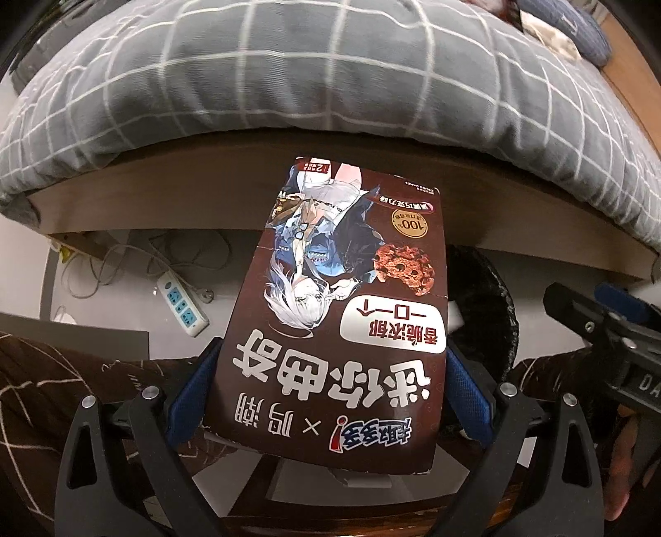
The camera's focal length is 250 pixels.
Input: Find the distance between the cookie box at (347,314) and the camera. Round it.
Output: 10 cm
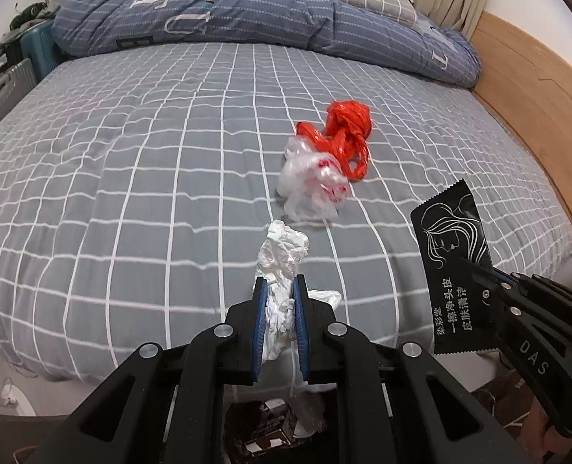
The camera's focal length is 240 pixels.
Input: Find the distance between the knotted red plastic bag at (344,135) and the camera. Round it.
Output: 26 cm
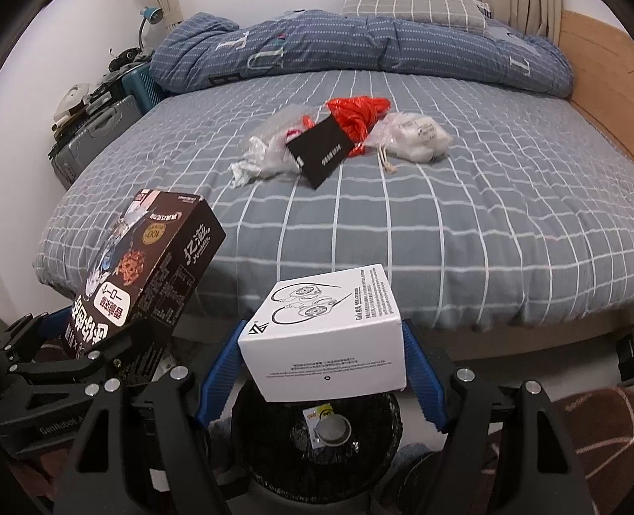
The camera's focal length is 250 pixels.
Input: Find the distance between the white box at (327,333) and the camera. Round it.
Output: 9 cm
